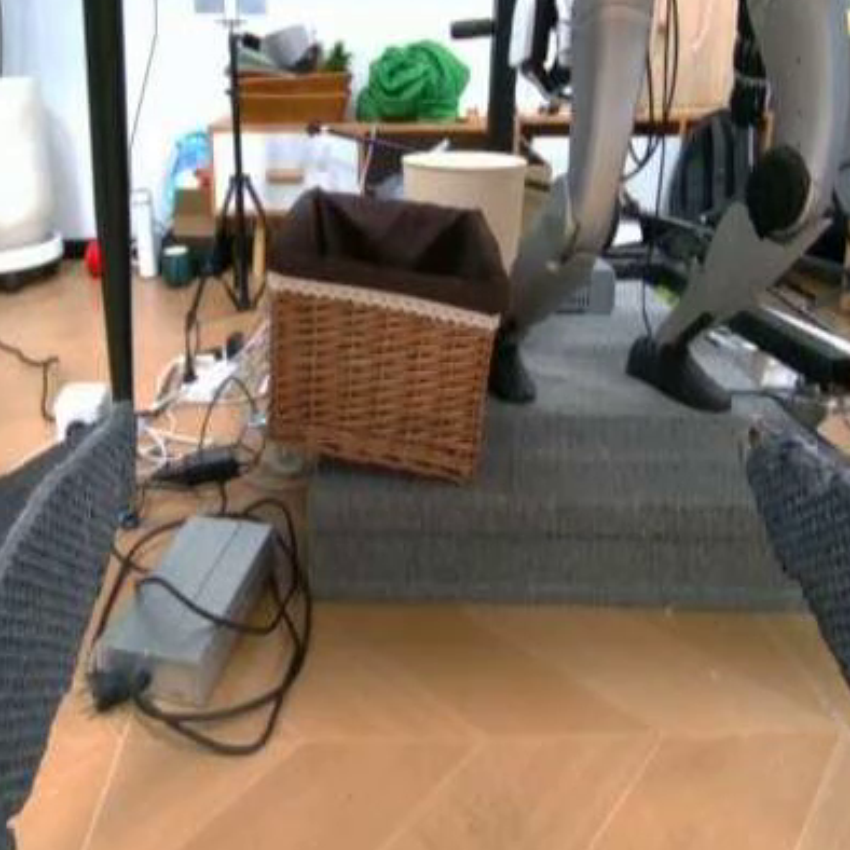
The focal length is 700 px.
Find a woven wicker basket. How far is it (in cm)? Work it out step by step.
Pixel: (380, 372)
Edges: (272, 361), (484, 397)
Size in the image = sqrt((484 - 272)**2 + (397 - 361)**2) = 215 px
Real size ~ 28.5 cm
Distance = focal length * real size / size in the image = 700 * 28.5 / 215 = 92.8 cm
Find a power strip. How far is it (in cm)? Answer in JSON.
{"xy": [218, 559], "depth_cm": 93.2}
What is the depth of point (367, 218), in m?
1.24
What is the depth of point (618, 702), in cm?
79.8
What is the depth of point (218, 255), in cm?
236.6
